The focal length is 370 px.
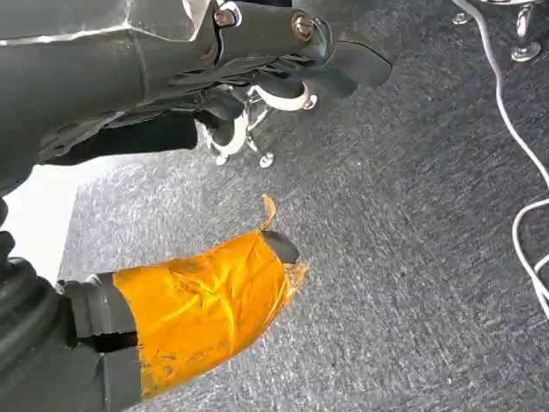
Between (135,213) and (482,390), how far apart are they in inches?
48.10

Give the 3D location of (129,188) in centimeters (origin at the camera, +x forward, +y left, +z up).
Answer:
(152.4, 59.1, 7.2)

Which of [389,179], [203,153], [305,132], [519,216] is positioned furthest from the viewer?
[203,153]

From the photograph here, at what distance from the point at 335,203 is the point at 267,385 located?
1.336 ft

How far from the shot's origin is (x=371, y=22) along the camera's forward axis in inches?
43.23

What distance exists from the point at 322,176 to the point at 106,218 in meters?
1.014

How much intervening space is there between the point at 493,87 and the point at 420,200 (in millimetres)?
281

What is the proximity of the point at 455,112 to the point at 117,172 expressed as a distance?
1.409m

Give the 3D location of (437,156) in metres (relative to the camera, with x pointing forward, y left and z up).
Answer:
(0.748, -0.328, 0.099)

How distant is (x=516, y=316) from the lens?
53.7 centimetres

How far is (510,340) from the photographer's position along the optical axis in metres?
0.527

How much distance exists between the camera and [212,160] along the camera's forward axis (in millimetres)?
1248

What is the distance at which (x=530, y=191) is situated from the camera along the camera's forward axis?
0.608 m

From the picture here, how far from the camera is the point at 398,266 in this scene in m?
0.683

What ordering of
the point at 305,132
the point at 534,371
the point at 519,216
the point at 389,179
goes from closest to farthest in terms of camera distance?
1. the point at 534,371
2. the point at 519,216
3. the point at 389,179
4. the point at 305,132

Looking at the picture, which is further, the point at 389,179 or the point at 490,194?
the point at 389,179

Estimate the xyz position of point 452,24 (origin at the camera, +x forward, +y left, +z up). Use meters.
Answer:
(0.903, -0.434, 0.443)

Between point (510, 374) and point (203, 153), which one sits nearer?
point (510, 374)

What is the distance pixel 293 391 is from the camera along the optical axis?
0.688 m

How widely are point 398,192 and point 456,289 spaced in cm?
23.1

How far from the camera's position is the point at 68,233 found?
1.688m

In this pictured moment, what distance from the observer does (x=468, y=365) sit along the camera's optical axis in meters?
0.543

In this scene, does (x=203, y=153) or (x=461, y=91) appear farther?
(x=203, y=153)
